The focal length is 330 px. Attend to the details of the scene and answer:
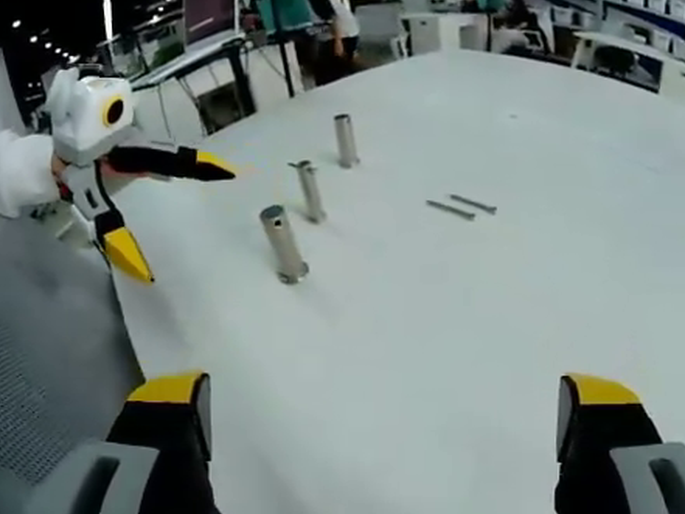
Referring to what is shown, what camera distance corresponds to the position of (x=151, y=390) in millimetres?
87

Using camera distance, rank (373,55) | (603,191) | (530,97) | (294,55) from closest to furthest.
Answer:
(603,191)
(530,97)
(294,55)
(373,55)

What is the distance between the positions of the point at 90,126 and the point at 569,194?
45.7cm

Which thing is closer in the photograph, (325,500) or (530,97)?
(325,500)

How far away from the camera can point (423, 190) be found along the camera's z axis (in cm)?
33.5

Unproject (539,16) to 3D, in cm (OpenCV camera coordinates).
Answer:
(295.0, -364.2, 335.8)

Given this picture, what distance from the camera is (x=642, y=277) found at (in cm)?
19.3

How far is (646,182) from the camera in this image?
27.6cm

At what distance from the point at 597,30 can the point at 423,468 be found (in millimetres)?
5497

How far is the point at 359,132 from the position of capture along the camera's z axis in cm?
47.6

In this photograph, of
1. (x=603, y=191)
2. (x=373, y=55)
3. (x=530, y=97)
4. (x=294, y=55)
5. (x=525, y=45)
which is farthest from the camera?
(x=525, y=45)

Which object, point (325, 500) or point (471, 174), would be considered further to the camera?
point (471, 174)

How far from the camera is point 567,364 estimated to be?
0.555 feet

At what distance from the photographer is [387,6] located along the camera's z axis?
237.5 centimetres

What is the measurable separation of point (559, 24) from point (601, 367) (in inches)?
217.67

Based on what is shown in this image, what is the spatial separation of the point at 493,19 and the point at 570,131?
3.99m

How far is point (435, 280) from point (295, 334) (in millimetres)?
112

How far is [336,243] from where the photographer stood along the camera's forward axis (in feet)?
0.97

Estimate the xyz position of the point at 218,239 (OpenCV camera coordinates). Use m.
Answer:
(-0.132, -0.017, 0.334)

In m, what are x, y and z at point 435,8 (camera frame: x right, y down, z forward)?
(1.359, -3.771, 3.848)

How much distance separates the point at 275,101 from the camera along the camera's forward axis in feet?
6.71

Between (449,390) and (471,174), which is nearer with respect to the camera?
(449,390)

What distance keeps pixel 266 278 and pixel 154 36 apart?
17.968ft
